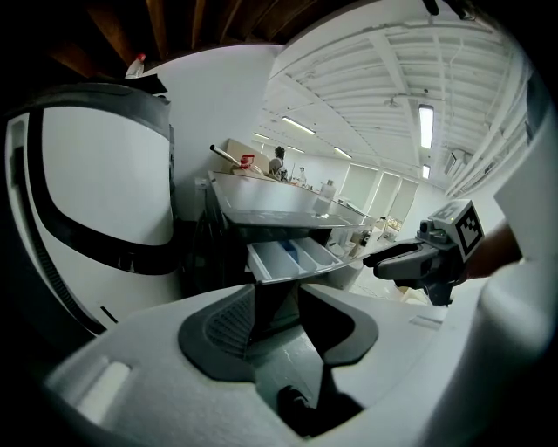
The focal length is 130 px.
Question: Report the depth value at the point at (x=191, y=113). Reply in plain English.
Answer: It's 0.95 m away.

Question: From the camera, how far is the point at (x=279, y=154)? Reply in plain English.
Answer: Close to 2.67 m.

Question: Camera distance of the point at (x=381, y=141)? Reply in plain English.
Answer: About 2.88 m.

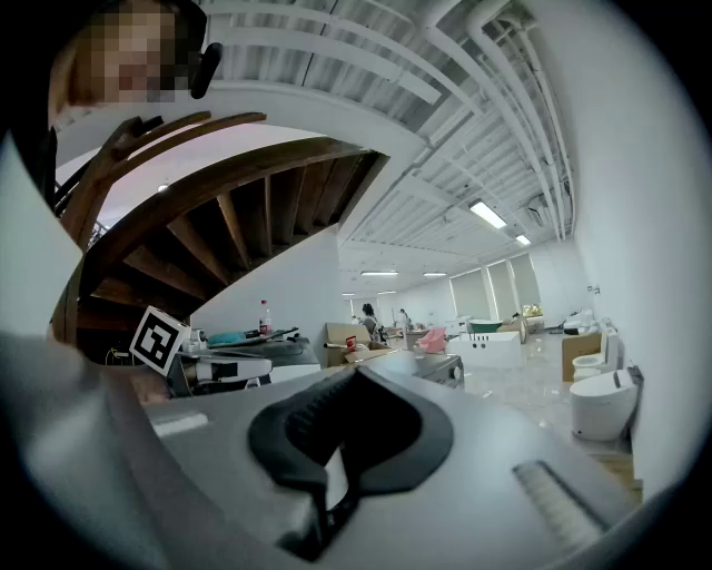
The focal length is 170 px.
Question: Report the depth value at the point at (x=250, y=158). Reply in plain English.
Answer: It's 0.69 m away.

Question: From the camera, how far is the point at (x=403, y=216)? Reply in plain English.
Answer: Close to 2.61 m.

Question: Camera distance of the point at (x=424, y=193)? Reply in plain English.
Answer: About 1.76 m.

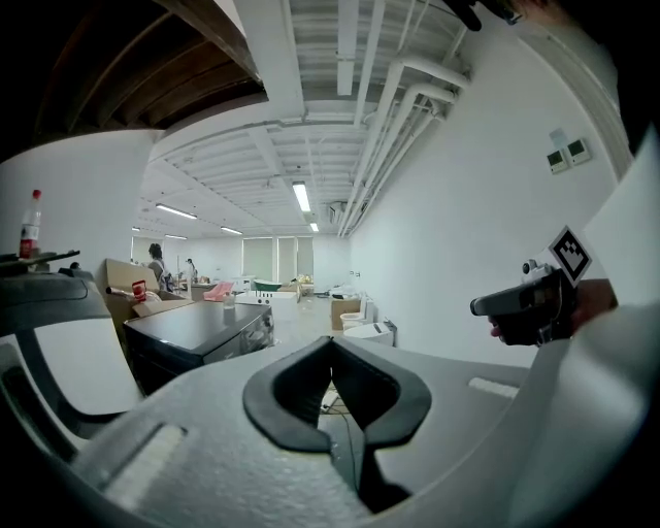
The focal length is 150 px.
Question: Report the depth value at the point at (x=222, y=249). Reply in plain English.
Answer: It's 5.16 m away.

Question: From the camera, how far is the point at (x=284, y=314)? Reply in plain English.
Answer: Close to 3.70 m.

Question: Camera distance of the point at (x=281, y=154)? Reply in plain English.
Answer: About 1.92 m.

